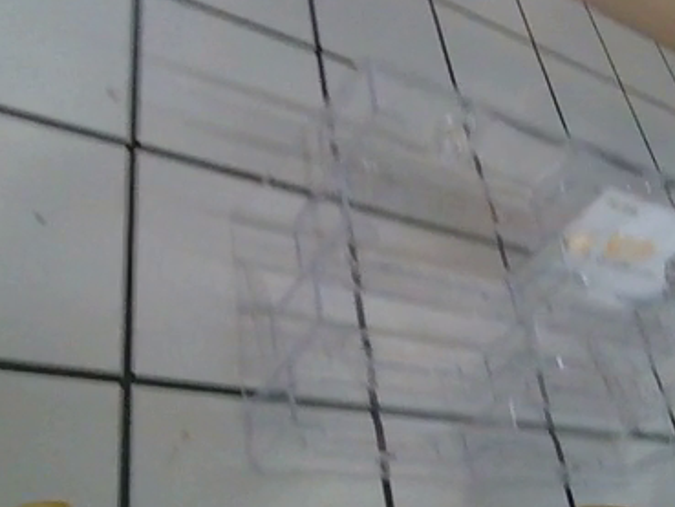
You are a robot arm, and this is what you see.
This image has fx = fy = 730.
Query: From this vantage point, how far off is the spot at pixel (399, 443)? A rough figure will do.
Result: 28 cm.
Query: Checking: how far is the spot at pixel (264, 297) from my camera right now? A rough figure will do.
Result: 28 cm.
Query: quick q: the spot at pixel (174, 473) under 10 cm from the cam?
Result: No.
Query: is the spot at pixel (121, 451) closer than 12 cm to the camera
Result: No.
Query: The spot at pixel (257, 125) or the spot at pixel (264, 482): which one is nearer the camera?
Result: The spot at pixel (264, 482).
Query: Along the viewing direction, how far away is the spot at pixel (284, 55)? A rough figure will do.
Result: 37 cm.
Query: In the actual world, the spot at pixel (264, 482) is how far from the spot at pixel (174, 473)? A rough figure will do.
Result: 3 cm.
